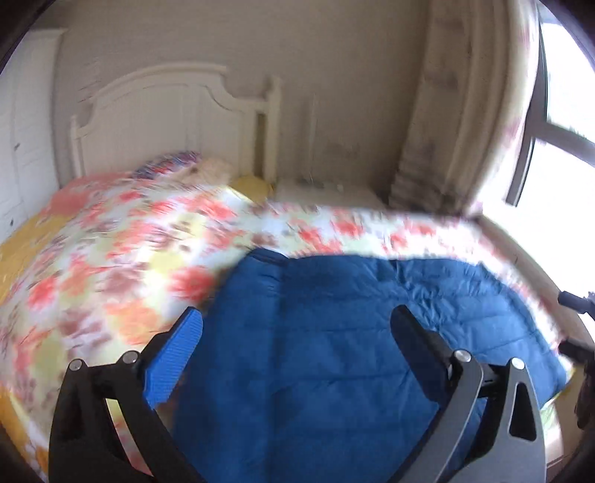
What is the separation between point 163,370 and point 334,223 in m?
0.471

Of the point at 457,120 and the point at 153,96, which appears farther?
the point at 153,96

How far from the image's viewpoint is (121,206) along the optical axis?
15.12 inches

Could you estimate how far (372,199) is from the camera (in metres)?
1.088

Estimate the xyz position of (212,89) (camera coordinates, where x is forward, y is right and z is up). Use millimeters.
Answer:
(930, -430, 805)

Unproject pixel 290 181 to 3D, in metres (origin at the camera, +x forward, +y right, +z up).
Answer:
(1.174, -0.031, 0.334)

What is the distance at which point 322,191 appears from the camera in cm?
109.7

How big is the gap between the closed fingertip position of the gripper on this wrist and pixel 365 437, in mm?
149

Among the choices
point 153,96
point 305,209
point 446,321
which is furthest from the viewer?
point 153,96

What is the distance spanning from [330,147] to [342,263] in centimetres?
102.9

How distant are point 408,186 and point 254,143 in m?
0.801

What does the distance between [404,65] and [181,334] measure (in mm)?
1444

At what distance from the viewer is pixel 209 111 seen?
99.6 centimetres

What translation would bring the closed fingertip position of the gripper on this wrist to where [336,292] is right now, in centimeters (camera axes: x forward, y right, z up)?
(13.2, 4.7, -2.1)

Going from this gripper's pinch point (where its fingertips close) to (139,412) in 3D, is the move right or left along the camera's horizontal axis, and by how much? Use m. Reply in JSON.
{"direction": "left", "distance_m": 0.042}

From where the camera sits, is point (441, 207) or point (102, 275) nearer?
point (102, 275)

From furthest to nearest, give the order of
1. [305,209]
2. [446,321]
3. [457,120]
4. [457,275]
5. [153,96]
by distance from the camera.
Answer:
[153,96] → [457,120] → [305,209] → [457,275] → [446,321]

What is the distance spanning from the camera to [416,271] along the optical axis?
0.290m

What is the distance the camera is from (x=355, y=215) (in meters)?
0.553

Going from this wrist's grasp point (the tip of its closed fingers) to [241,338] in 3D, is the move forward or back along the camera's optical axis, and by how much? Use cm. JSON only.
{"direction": "forward", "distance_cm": 7.2}

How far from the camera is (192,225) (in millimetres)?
408

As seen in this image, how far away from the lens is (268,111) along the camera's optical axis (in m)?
1.010

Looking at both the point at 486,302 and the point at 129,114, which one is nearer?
the point at 486,302

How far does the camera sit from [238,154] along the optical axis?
3.724ft

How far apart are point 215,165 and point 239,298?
39.02 inches

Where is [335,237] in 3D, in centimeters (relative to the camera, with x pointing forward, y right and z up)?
(46.1, 7.9, 1.6)

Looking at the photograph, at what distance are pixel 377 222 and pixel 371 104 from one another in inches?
34.80
